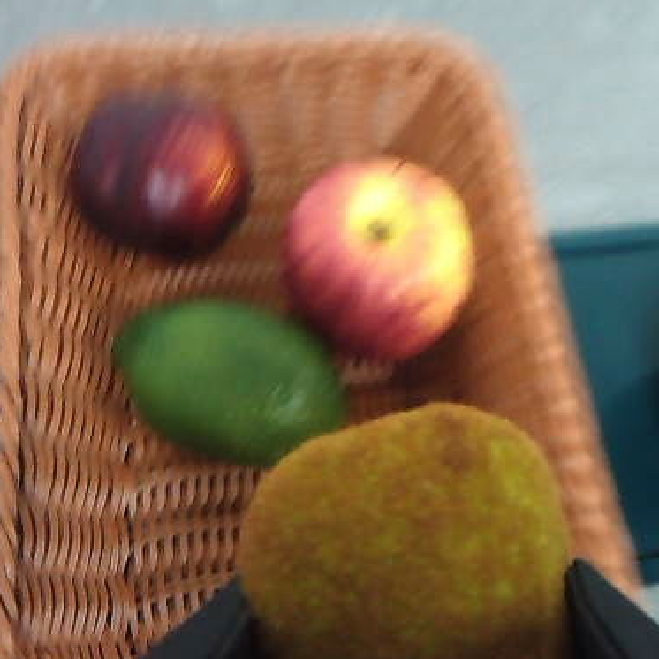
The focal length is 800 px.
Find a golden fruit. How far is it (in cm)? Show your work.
Position in the image: (412, 589)
Edges: (259, 629), (562, 606)
Size in the image = sqrt((562 - 259)^2 + (629 - 606)^2) = 304 px
Physical size ≈ 3.8 cm
Distance from the camera = focal length * physical size / size in the image = 800 * 3.8 / 304 = 10.0 cm
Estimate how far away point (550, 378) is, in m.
0.282
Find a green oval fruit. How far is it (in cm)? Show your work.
Position in the image: (230, 377)
Edges: (147, 421), (307, 332)
Size in the image = sqrt((307 - 147)^2 + (421 - 332)^2) = 183 px
Physical size ≈ 6.2 cm
Distance from the camera = focal length * physical size / size in the image = 800 * 6.2 / 183 = 27.1 cm
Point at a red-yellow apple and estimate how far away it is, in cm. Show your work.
Position in the image: (378, 258)
Edges: (379, 159), (379, 357)
Size in the image = 357 - 159 = 198 px
Physical size ≈ 7.2 cm
Distance from the camera = focal length * physical size / size in the image = 800 * 7.2 / 198 = 29.1 cm
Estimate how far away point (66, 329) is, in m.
0.285
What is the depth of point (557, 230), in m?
0.382
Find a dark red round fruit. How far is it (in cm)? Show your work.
Position in the image: (163, 172)
Edges: (75, 156), (248, 193)
Size in the image = sqrt((248 - 75)^2 + (193 - 156)^2) = 177 px
Physical size ≈ 6.4 cm
Distance from the camera = focal length * physical size / size in the image = 800 * 6.4 / 177 = 28.9 cm
